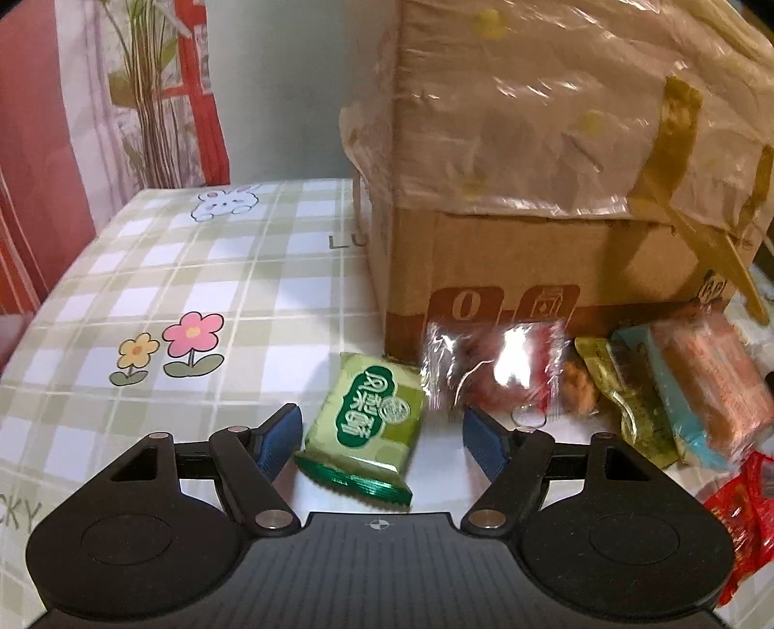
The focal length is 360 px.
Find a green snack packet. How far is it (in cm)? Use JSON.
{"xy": [361, 438], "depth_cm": 13.8}
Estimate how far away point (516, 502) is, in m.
0.063
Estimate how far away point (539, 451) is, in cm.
8.5
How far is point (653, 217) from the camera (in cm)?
12.4
